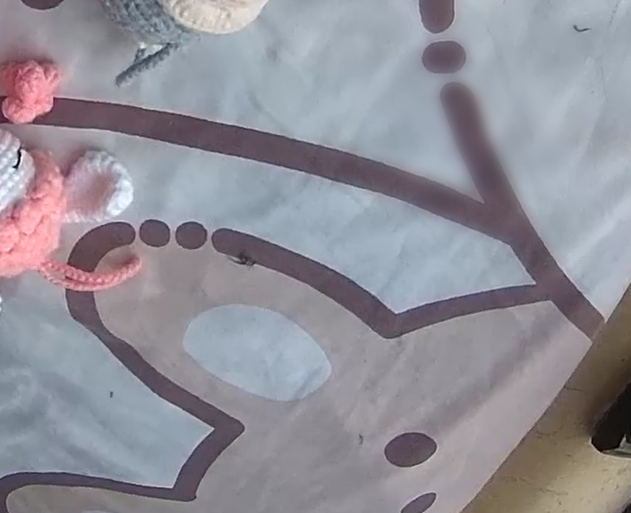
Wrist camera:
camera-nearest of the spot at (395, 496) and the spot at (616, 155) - the spot at (616, 155)
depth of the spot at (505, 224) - 25cm
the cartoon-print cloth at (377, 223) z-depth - 25cm
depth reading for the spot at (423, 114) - 23cm
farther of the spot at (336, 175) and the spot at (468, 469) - the spot at (468, 469)
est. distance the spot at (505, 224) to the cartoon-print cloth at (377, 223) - 5cm
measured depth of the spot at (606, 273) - 27cm
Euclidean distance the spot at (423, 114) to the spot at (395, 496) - 20cm
